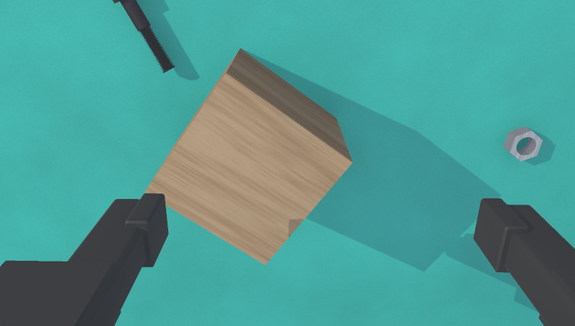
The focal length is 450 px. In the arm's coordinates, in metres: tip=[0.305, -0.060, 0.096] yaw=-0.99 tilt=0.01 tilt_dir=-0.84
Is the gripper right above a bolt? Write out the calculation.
Bolt: at (146, 32)
Where the gripper would land: (314, 171)
Offset right in the image ≈ -0.066 m
Offset up in the image ≈ 0.041 m
Image right, in the arm's axes = (cos(yaw), sin(yaw)) = (cos(-0.99), sin(-0.99)) = (0.549, -0.836)
Image up, in the arm's axes = (-sin(yaw), cos(yaw)) = (0.836, 0.549)
Move = offset right * image right + offset up * image up = -0.066 * (0.549, -0.836) + 0.041 * (0.836, 0.549) = (-0.002, 0.078) m
New position = tip + move = (0.305, -0.060) + (-0.002, 0.078) = (0.303, 0.018) m
Length of the move = sqrt((-0.002)^2 + 0.078^2) = 0.078 m
Lined up (within 0.02 m)? 0.078 >= 0.02, so no
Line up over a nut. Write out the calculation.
Nut: at (529, 147)
Where the gripper would land: (314, 171)
Offset right in the image ≈ 0.102 m
Offset up in the image ≈ -0.008 m, ignoring height (the point only appears above the landing spot because of the viewpoint)
Image right, in the arm's axes = (cos(yaw), sin(yaw)) = (cos(-0.99), sin(-0.99)) = (0.549, -0.836)
Image up, in the arm's axes = (-sin(yaw), cos(yaw)) = (0.836, 0.549)
Move = offset right * image right + offset up * image up = 0.102 * (0.549, -0.836) + (-0.008) * (0.836, 0.549) = (0.049, -0.090) m
New position = tip + move = (0.305, -0.060) + (0.049, -0.090) = (0.354, -0.150) m
Length of the move = sqrt(0.049^2 + (-0.090)^2) = 0.102 m
Lined up to begin with (within 0.02 m)? 0.102 >= 0.02, so no
